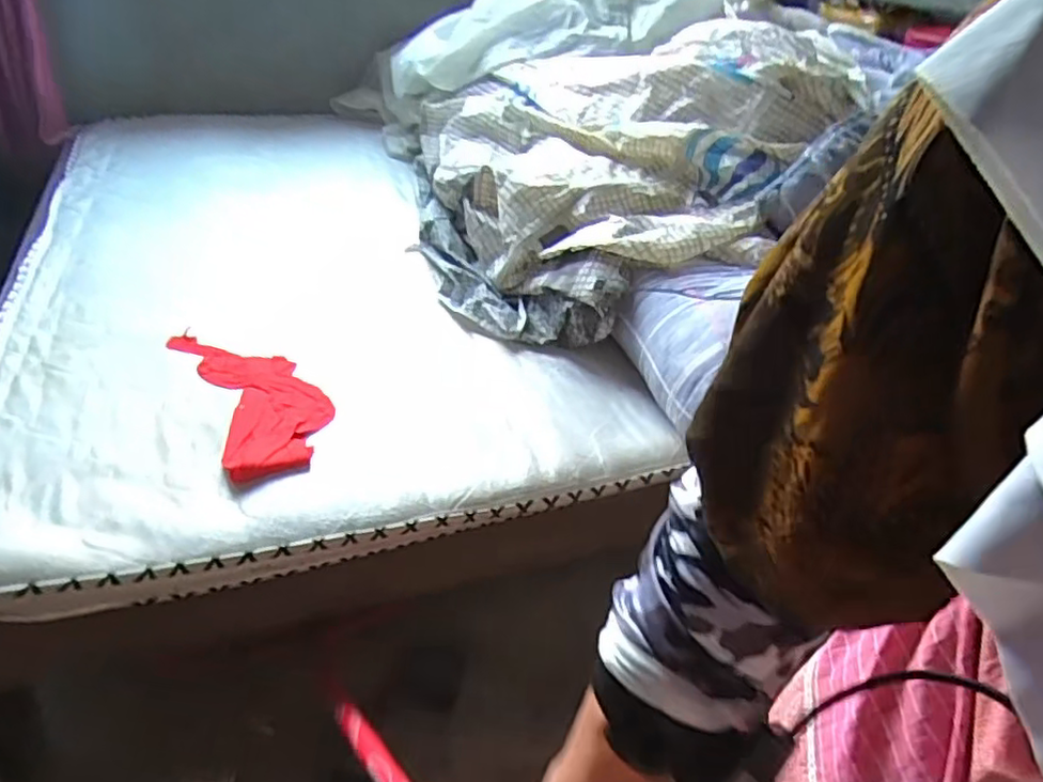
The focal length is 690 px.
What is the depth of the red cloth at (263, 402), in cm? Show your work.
Endpoints: (185, 333), (254, 482)
Real span ~ 21.8 cm
Span in the image = sqrt((254 - 185)**2 + (482 - 333)**2) = 164 px
Depth = focal length * real span / span in the image = 690 * 21.8 / 164 = 91.7 cm
